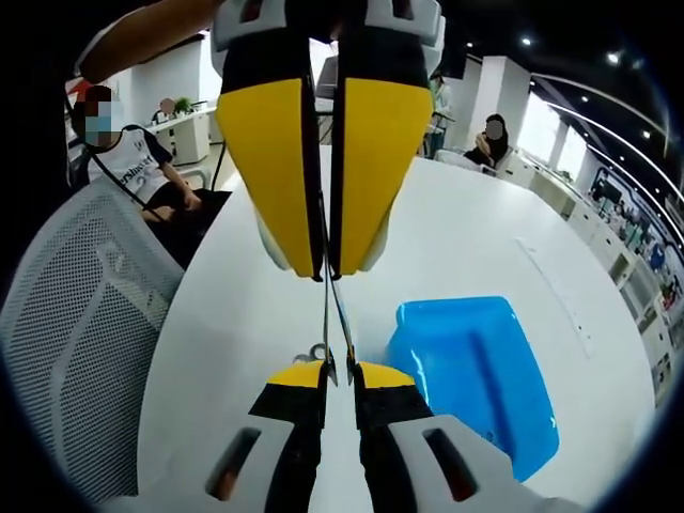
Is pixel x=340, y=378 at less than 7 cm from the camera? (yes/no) No
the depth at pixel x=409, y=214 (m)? Approx. 0.38 m
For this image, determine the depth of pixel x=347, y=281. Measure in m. Approx. 0.25 m
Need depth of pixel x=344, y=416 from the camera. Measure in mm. Approx. 143 mm
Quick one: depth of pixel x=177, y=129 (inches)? Approx. 86 in
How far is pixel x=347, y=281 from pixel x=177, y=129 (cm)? Approx. 366 cm
